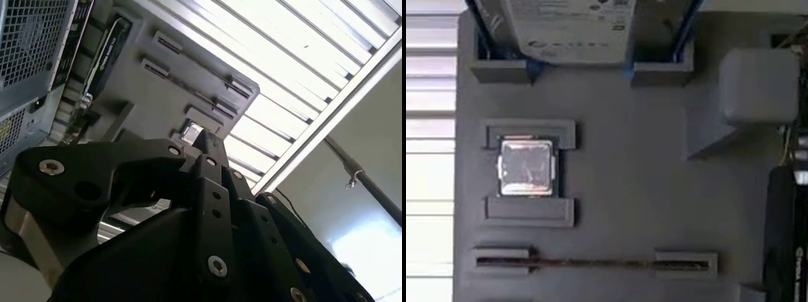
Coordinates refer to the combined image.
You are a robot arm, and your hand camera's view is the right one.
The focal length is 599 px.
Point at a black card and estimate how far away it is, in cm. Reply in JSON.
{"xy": [786, 259], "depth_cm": 30.1}
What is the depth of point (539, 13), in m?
0.278
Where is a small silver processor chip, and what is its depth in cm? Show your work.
Position in the image: (531, 166)
Edge pixels: (497, 167), (556, 167)
Apparent size = 556 - 497 = 59 px
Actual size ≈ 3.5 cm
Distance = focal length · actual size / apparent size = 599 · 3.5 / 59 = 35.5 cm
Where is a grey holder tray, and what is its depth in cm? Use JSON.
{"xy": [620, 183], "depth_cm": 36.6}
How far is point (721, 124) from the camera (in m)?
0.279
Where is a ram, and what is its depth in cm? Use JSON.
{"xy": [597, 261], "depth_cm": 36.4}
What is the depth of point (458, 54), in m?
0.369
